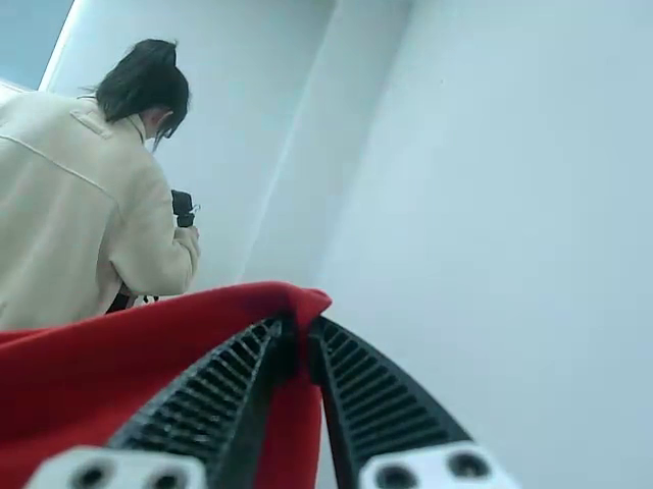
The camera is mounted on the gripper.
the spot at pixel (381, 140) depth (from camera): 130.6 centimeters
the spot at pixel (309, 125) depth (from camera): 170.8 centimeters
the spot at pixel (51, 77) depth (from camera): 191.4 centimeters
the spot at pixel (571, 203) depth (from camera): 71.8 centimeters
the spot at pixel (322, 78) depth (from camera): 168.2 centimeters
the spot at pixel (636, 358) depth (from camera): 56.3 centimeters
